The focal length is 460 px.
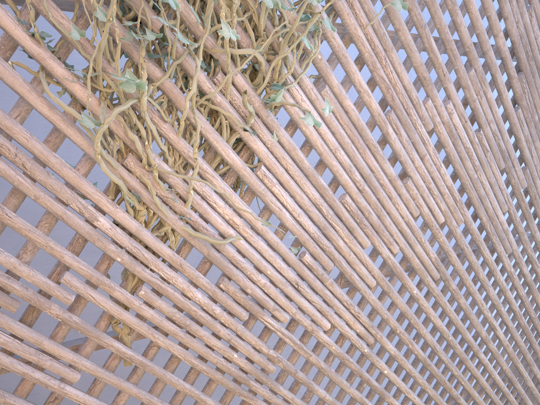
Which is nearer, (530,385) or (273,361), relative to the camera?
(273,361)

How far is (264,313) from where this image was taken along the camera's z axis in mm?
1406

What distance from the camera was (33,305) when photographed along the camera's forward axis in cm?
104

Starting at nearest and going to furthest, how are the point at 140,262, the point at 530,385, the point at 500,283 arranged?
the point at 140,262, the point at 500,283, the point at 530,385

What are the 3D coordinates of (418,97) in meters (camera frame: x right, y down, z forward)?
(0.50, -0.32, 1.79)

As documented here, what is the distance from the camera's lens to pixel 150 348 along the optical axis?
1.25m

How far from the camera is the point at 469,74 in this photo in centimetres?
196

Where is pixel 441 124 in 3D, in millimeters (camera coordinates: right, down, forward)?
(609, -252, 1863)

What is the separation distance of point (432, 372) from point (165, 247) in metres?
1.35

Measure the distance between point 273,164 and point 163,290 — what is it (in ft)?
1.58

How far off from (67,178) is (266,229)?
55 centimetres

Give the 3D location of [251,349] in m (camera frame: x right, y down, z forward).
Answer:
(-0.06, 0.43, 1.37)

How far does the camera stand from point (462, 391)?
2181mm

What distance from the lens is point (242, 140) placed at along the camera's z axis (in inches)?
56.4

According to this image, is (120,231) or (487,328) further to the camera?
(487,328)

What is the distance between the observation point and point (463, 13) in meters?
2.00

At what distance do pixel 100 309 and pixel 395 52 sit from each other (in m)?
1.81

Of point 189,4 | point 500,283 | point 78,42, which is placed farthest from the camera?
point 500,283

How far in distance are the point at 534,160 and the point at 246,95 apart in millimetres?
1608

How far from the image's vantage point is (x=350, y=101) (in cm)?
161

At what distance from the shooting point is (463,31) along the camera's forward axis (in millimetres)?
1919

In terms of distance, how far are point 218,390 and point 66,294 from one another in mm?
1969

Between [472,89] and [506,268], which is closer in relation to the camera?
[472,89]
